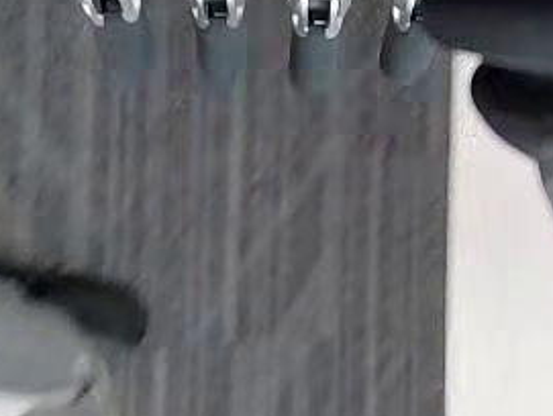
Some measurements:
> Say the depth of the surface at column 235, row 233.
(1) 65 cm (2) 35 cm
1
> Depth to the surface at column 121, row 178, please.
(1) 91 cm (2) 42 cm (3) 62 cm
3
> Using depth, how far is the surface at column 235, row 233 from the surface at column 166, row 325?
(1) 11 cm (2) 6 cm
1
> The surface at column 200, row 406 is how far from the camera?
(1) 15 cm (2) 30 cm (3) 132 cm (4) 63 cm
4
